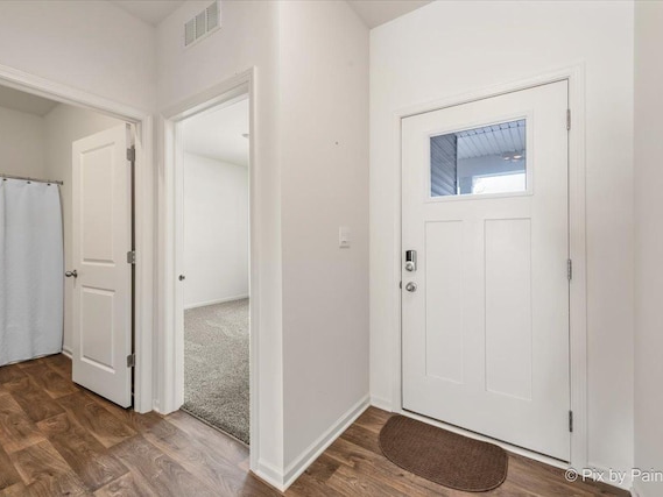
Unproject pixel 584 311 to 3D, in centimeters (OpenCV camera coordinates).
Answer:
(128, 32, 159)

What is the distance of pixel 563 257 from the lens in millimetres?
1654

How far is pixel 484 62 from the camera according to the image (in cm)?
186

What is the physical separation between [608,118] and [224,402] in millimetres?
2913

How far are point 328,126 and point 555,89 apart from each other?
4.04ft

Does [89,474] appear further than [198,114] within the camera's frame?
No

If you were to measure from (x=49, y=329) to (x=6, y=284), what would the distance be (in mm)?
608

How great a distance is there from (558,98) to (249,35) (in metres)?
1.68

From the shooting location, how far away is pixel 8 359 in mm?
3041

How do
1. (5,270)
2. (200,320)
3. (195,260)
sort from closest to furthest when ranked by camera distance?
1. (5,270)
2. (200,320)
3. (195,260)

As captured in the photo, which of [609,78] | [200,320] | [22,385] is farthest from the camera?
[200,320]

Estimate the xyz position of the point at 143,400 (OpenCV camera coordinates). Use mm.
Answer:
(-1325, 1076, 2177)

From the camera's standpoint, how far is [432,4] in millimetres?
2015

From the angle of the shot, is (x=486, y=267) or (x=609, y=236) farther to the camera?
(x=486, y=267)

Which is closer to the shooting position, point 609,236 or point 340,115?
point 609,236

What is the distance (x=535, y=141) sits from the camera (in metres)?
1.72

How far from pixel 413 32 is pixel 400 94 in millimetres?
401

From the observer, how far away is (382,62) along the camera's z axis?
2.25 meters

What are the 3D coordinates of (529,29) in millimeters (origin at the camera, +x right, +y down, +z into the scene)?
(1090, -1207, 1731)

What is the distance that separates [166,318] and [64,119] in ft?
8.96

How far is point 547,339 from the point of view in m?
1.71

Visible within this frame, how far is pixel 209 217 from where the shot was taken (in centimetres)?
583

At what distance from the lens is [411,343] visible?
214 centimetres
